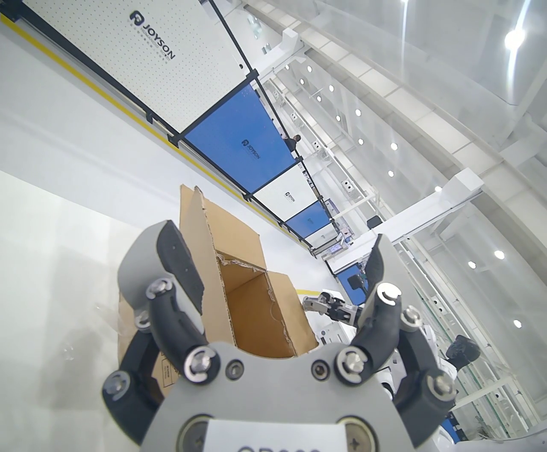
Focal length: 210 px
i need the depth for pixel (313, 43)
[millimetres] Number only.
8767
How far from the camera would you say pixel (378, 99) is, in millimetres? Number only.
7935
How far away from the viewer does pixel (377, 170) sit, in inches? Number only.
357.5
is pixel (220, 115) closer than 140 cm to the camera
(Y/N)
N.
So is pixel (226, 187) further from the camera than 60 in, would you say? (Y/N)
Y.
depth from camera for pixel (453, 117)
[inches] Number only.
261.0
